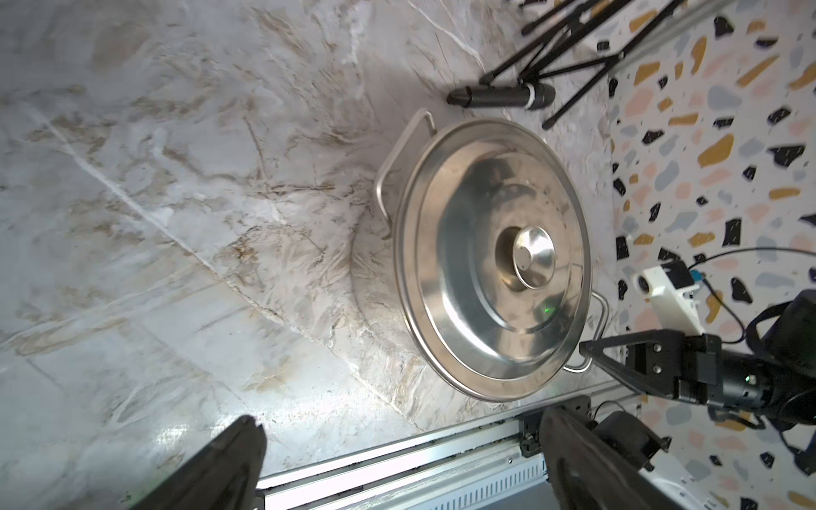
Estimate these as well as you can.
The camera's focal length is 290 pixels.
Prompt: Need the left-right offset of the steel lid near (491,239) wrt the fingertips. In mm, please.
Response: 81 millimeters to the right.

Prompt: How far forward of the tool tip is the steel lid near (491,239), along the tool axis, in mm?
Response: 180 millimeters.

